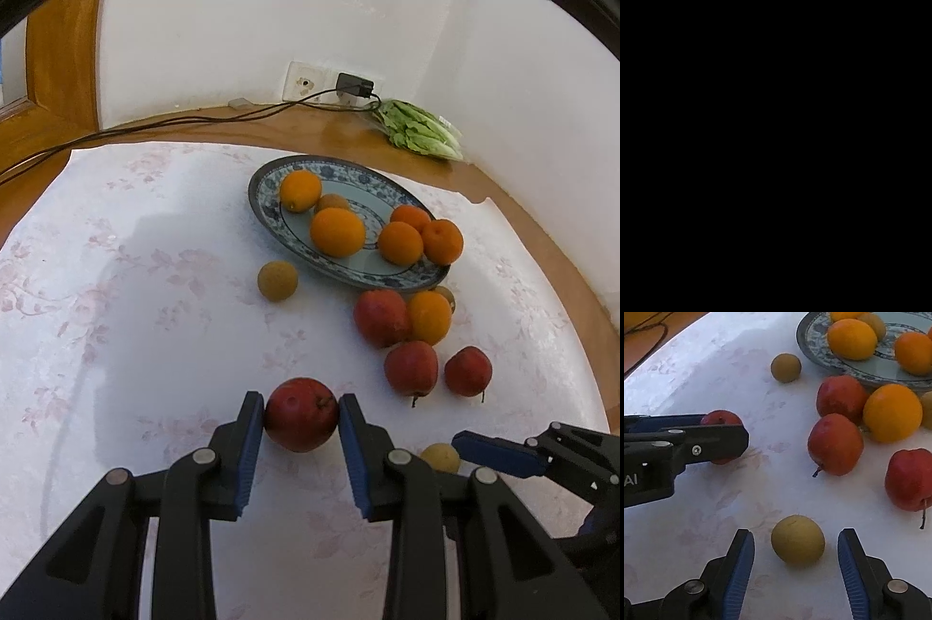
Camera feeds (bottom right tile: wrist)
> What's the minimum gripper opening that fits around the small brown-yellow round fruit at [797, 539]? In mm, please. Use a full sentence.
The span of the small brown-yellow round fruit at [797, 539] from edge to edge is 26 mm.
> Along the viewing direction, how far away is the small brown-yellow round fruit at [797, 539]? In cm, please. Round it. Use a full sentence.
Relative to the camera, the small brown-yellow round fruit at [797, 539] sits at a depth of 12 cm.
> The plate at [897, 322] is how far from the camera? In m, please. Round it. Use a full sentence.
In camera coordinates, the plate at [897, 322] has a depth of 0.23 m.
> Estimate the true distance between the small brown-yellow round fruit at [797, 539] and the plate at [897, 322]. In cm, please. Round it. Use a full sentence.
The direct distance between the small brown-yellow round fruit at [797, 539] and the plate at [897, 322] works out to 23 cm.
